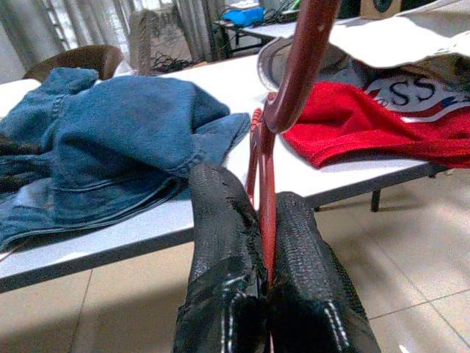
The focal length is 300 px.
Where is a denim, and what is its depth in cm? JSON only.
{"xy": [123, 140], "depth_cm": 25.4}
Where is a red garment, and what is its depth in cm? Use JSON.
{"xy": [343, 120], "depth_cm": 34.6}
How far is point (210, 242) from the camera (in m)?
0.063
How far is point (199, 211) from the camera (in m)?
0.074
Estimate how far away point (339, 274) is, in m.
0.061
